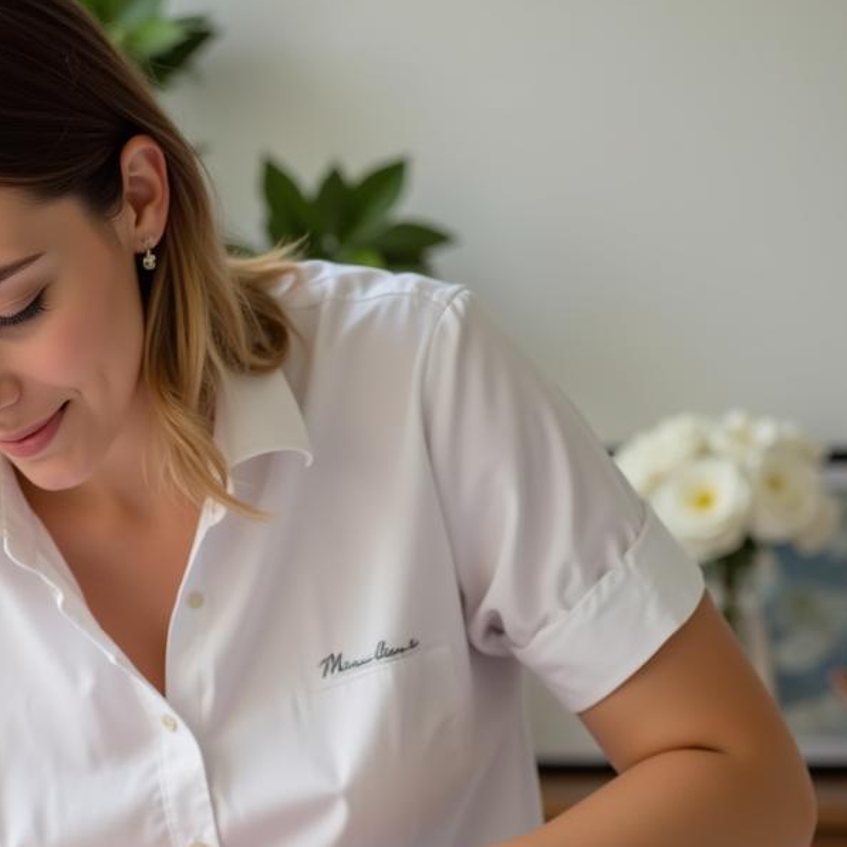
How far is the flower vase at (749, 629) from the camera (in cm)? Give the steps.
Opposite edges: (758, 546), (771, 696)
True size ≈ 25.2 cm
Size in the image = sqrt((771 - 758)^2 + (696 - 546)^2) = 151 px
Focal length ≈ 1910 px
Depth = focal length * true size / size in the image = 1910 * 25.2 / 151 = 318.8 cm
